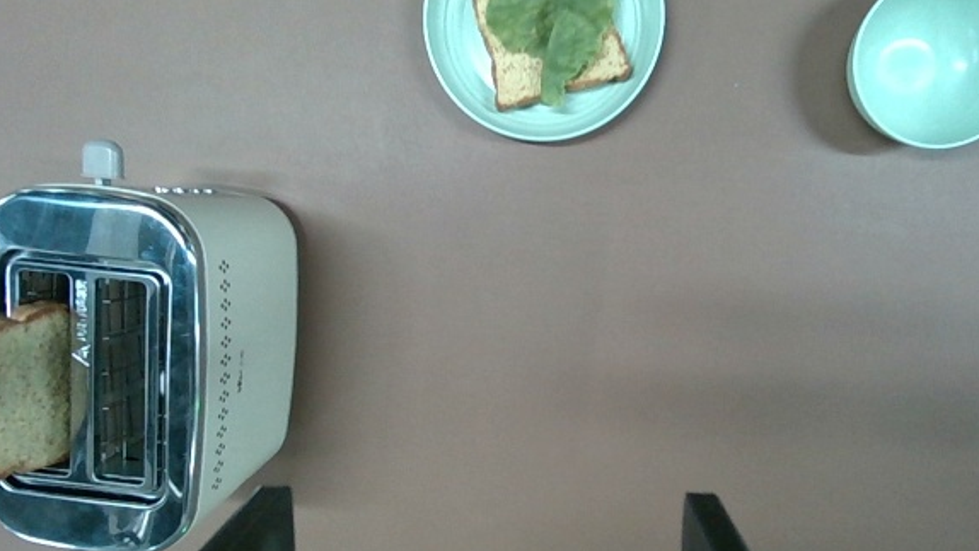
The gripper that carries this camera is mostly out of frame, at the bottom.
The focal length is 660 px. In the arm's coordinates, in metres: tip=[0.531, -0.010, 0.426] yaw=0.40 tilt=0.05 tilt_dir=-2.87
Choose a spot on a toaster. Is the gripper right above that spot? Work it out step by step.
Toaster: at (174, 278)
Where the gripper would land: (543, 308)
Gap right in the picture ≈ -0.234 m
Gap up in the picture ≈ 0.043 m
Picture right, in the arm's axes = (cos(yaw), sin(yaw)) = (cos(0.40), sin(0.40)) = (0.921, 0.389)
Picture up, in the arm's axes = (-sin(yaw), cos(yaw)) = (-0.389, 0.921)
Move = gap right × picture right + gap up × picture up = -0.234 × (0.921, 0.389) + 0.043 × (-0.389, 0.921) = (-0.232, -0.051) m
New position = tip + move = (0.531, -0.010) + (-0.232, -0.051) = (0.299, -0.061) m
Distance to move = √((-0.232)² + (-0.051)²) = 0.238 m
Lined up (within 0.02 m)? 0.238 ≥ 0.02, so no
